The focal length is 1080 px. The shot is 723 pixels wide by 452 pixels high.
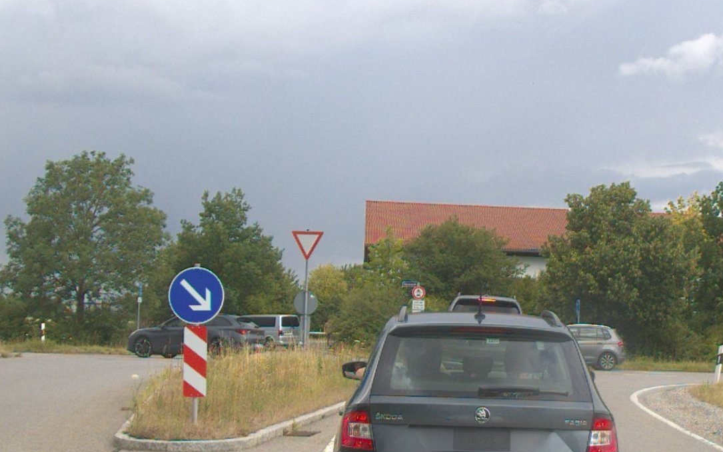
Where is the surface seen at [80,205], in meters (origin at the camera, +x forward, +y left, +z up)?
(52.43, 13.20, 0.90)

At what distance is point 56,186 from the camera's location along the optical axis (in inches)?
1960

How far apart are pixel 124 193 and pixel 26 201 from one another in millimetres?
4945

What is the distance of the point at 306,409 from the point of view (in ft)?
45.3

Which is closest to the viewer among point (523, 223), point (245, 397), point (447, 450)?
point (447, 450)

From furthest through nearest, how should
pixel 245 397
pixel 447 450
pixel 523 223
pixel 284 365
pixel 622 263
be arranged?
1. pixel 523 223
2. pixel 622 263
3. pixel 284 365
4. pixel 245 397
5. pixel 447 450

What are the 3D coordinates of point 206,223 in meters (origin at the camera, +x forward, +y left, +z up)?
(65.89, 9.25, 0.14)

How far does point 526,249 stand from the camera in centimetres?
6591

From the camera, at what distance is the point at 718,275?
55.3 meters

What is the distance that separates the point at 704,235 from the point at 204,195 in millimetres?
29475

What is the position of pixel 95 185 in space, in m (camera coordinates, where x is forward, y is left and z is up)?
(48.66, 11.58, 1.64)

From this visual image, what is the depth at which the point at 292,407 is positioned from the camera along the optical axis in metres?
13.8

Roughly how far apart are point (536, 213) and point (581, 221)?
88.9ft

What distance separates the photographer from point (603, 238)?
49.6 metres

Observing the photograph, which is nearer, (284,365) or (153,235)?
(284,365)

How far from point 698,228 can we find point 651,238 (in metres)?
8.50

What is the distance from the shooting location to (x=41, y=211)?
48.5 m

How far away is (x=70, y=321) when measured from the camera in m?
49.7

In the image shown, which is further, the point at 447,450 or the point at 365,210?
the point at 365,210

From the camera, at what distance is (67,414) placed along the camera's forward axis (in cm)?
1462

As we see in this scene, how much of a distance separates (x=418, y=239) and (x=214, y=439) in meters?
47.5

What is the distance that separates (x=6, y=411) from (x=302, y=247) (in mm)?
13144

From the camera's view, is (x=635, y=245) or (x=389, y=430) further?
(x=635, y=245)
